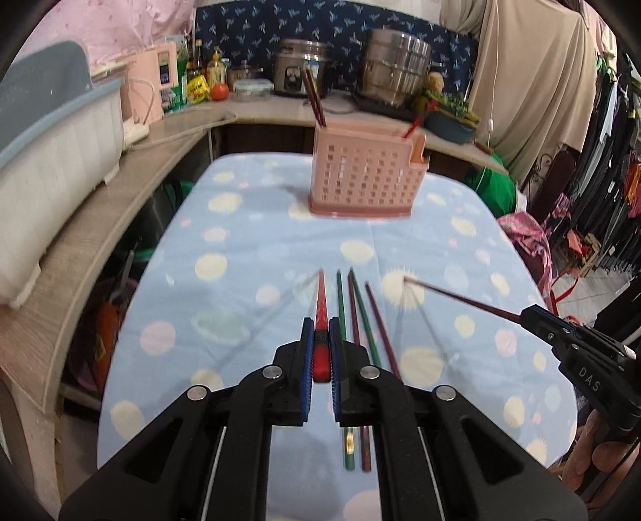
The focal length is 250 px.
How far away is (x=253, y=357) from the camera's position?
23.5cm

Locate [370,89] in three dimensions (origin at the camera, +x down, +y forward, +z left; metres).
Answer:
(-0.658, 0.777, -0.190)

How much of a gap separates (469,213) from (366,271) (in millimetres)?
336

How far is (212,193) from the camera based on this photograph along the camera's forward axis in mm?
411

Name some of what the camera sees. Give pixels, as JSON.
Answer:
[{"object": "long bright red chopstick", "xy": [320, 316]}]

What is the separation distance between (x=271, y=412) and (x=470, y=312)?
0.332 m

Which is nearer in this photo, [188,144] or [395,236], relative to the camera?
[395,236]

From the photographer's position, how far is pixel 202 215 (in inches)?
14.55

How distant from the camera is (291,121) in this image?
0.642m

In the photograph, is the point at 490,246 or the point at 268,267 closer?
the point at 268,267

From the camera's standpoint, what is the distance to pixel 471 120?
68.8 centimetres

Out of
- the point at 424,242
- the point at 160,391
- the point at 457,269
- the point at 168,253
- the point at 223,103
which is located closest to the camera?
the point at 160,391

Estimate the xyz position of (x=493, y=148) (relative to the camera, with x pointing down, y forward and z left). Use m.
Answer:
(-0.688, 1.131, -1.061)

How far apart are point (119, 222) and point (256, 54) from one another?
116.8 centimetres

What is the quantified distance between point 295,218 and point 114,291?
19.37 inches

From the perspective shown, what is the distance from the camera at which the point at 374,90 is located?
2.524 feet

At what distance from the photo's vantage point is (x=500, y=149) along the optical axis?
3.598 ft

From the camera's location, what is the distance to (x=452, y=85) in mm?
883
